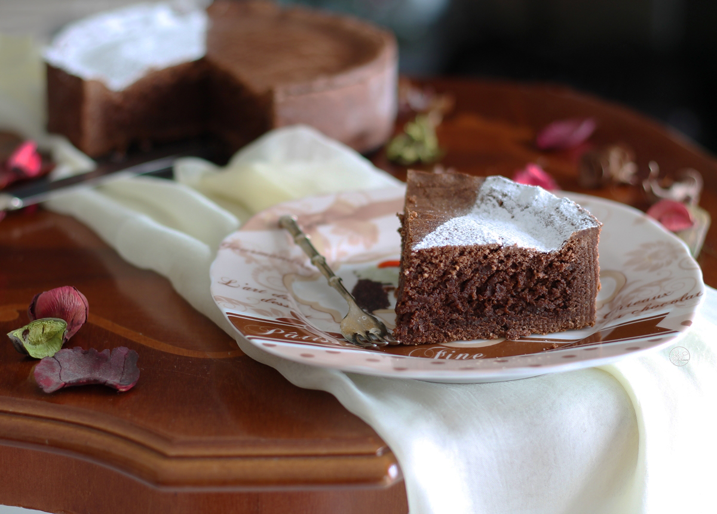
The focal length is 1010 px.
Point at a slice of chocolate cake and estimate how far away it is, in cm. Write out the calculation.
Position in the image: (492, 260)
Edges: (402, 256), (597, 266)
Size in the image = √((597 - 402)² + (266 - 256)²) = 195 px
Actual size ≈ 8.2 cm
Distance from the camera = focal length × actual size / size in the image = 1010 × 8.2 / 195 = 42.5 cm
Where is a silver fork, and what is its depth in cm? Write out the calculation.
Position in the image: (356, 316)
Edges: (283, 216), (379, 346)
Size in the image = √((379 - 283)² + (346 - 216)²) = 162 px
Actual size ≈ 6.8 cm
Distance from the camera = focal length × actual size / size in the image = 1010 × 6.8 / 162 = 42.4 cm
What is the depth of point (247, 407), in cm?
39.8
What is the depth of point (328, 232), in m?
0.504
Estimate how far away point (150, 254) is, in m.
0.506
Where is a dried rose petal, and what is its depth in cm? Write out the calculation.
Position in the image: (88, 369)
Edges: (33, 372), (138, 367)
Size in the image = √((138 - 33)² + (372 - 367)²) = 105 px
Actual size ≈ 4.3 cm
Distance from the camera = focal length × actual size / size in the image = 1010 × 4.3 / 105 = 41.4 cm
